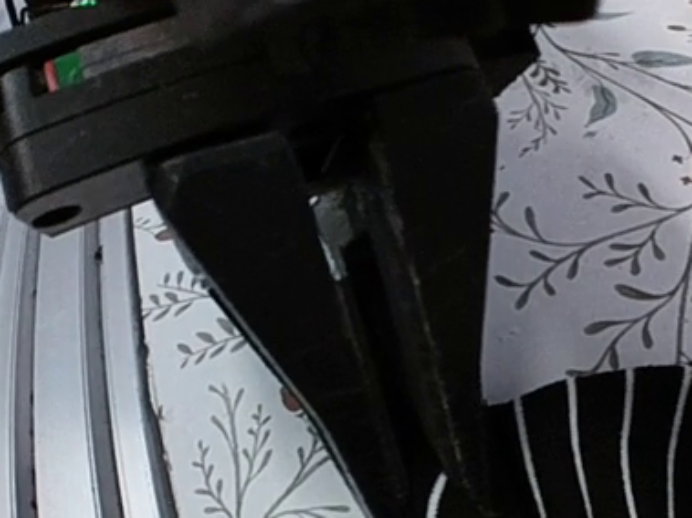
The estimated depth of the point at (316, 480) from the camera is 136 mm.
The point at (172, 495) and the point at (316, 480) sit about 38 mm from each other.
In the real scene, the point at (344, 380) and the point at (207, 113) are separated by 42 mm, point to point.
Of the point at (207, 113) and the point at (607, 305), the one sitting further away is the point at (607, 305).
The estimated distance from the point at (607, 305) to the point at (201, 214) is 109 mm.
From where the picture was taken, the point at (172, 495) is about 143 mm away.
